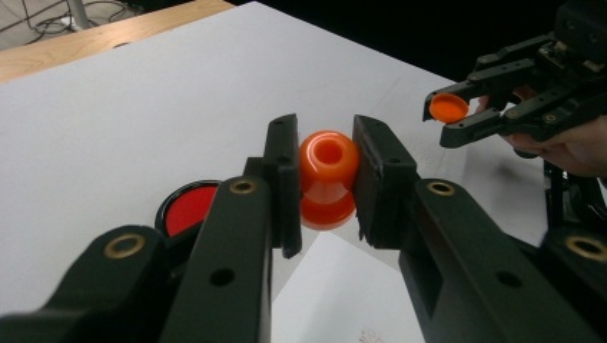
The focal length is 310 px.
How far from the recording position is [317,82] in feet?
1.295

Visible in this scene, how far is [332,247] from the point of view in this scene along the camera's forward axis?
0.230 meters

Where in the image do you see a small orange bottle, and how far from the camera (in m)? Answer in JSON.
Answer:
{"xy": [328, 179], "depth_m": 0.089}

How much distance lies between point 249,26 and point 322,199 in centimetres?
45.5

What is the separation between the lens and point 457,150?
34.6 centimetres

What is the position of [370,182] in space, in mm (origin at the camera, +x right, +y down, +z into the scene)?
(18, 3, 82)

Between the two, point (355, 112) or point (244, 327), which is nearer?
point (244, 327)

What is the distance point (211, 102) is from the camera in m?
0.327

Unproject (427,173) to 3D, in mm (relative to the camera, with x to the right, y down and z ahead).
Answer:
(123, 2, 309)

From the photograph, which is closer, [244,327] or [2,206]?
[244,327]

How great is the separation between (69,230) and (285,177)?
20.1 cm

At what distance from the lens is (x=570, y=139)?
0.232 m

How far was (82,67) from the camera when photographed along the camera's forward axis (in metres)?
0.326

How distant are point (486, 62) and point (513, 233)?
0.151 metres

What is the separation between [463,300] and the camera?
4.9cm

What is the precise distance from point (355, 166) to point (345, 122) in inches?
10.27

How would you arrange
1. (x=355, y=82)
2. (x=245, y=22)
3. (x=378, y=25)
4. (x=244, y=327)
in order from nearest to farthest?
1. (x=244, y=327)
2. (x=355, y=82)
3. (x=245, y=22)
4. (x=378, y=25)

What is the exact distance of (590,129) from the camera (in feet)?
0.745

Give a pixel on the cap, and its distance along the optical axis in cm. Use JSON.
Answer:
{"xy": [447, 107], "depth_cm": 23.2}
